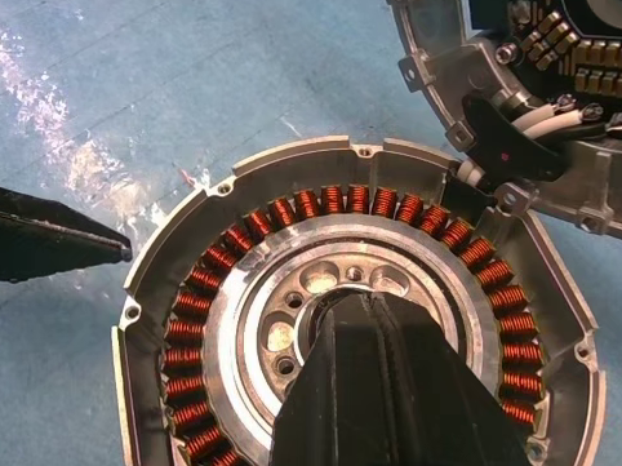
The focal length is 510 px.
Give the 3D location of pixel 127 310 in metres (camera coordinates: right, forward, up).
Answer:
(-0.040, 0.110, -0.017)

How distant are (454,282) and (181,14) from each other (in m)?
0.152

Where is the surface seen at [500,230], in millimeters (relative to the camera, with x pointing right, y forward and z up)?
(44, 118, 0)

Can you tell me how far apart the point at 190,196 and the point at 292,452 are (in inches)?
2.81

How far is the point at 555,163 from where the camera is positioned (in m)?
0.099

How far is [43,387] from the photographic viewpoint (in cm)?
13.2

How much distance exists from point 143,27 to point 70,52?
29mm

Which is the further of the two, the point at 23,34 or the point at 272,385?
the point at 23,34

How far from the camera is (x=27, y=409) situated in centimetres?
13.0

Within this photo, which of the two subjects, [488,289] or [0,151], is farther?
[0,151]

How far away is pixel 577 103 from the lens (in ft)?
0.314

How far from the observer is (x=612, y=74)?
0.288 ft

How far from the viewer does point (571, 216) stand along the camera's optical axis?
0.340 ft

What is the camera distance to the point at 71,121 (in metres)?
0.177

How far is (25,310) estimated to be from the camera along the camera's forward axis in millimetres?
143

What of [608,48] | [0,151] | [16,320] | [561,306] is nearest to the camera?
[608,48]

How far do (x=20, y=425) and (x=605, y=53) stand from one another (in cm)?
15.4

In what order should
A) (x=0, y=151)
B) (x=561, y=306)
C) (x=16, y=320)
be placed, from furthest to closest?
(x=0, y=151) > (x=16, y=320) > (x=561, y=306)

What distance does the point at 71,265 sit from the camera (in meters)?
0.127

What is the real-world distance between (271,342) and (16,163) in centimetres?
11.4

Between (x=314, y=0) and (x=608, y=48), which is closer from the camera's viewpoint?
(x=608, y=48)

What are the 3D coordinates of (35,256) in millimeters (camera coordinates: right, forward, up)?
(-65, 120, -6)

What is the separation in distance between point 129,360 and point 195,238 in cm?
3.2
